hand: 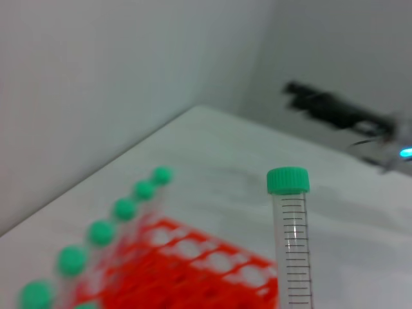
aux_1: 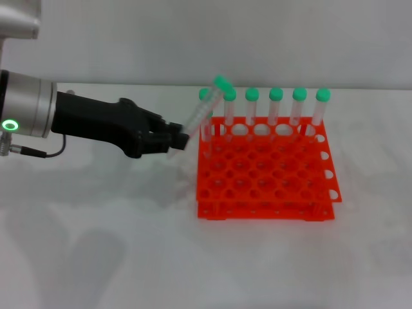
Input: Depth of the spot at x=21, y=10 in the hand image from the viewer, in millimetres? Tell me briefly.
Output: I'd estimate 390 millimeters.
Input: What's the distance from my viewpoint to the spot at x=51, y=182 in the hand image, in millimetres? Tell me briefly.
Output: 538 millimeters.
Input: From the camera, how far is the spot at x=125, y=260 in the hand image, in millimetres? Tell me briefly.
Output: Roughly 431 millimeters.
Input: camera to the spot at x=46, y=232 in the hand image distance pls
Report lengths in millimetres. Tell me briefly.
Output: Around 508 millimeters.
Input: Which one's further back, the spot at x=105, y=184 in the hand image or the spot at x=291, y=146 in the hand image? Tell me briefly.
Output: The spot at x=291, y=146 in the hand image is farther.
